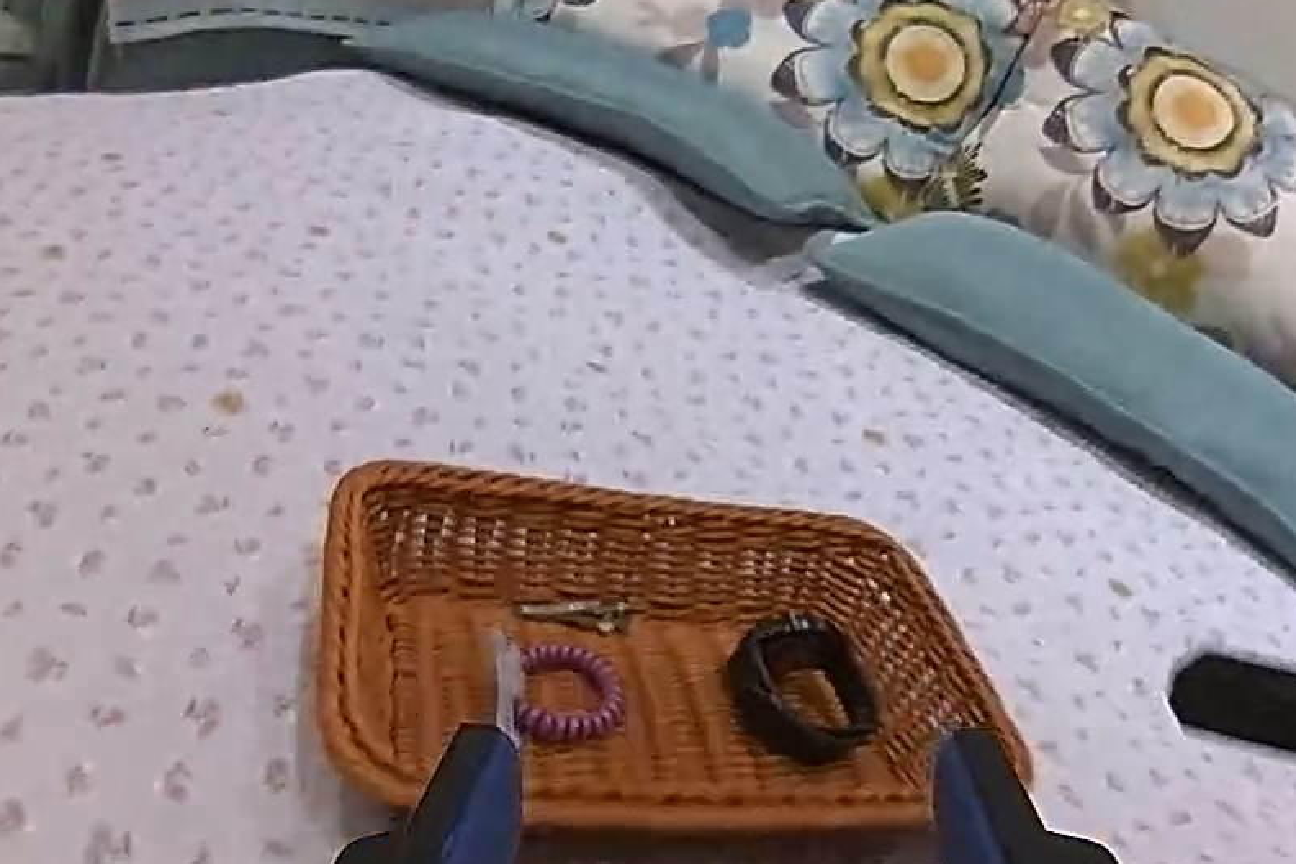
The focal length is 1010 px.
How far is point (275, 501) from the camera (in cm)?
47.3
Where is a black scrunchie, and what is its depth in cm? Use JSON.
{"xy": [778, 647], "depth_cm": 45.1}
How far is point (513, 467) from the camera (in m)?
0.577
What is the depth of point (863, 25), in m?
1.132
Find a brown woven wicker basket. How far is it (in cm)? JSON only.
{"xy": [432, 557], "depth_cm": 45.0}
